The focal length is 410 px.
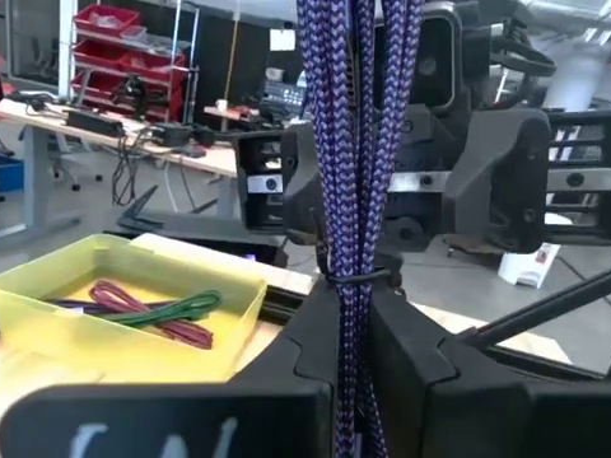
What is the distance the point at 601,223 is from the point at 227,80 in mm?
4924

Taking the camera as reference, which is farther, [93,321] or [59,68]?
[59,68]

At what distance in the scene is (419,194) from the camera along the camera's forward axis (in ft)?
0.64

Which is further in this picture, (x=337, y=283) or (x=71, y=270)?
(x=71, y=270)

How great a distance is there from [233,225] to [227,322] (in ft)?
2.85

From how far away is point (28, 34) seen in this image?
4.76m

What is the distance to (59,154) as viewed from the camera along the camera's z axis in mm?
3358

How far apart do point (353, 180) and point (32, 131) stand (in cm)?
284.5

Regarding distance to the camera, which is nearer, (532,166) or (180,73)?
(532,166)

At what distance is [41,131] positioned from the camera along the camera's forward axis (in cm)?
247.3

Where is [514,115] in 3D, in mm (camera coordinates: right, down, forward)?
(84, -46, 163)

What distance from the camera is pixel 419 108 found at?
7.81 inches

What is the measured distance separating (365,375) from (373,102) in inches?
2.52

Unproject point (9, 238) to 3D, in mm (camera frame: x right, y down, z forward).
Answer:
(-1709, 56, 2404)

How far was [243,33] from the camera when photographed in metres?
4.56

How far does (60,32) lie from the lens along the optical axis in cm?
488.9

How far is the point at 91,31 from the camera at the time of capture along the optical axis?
461.2cm

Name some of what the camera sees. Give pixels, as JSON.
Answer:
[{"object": "tie band", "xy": [346, 272]}]
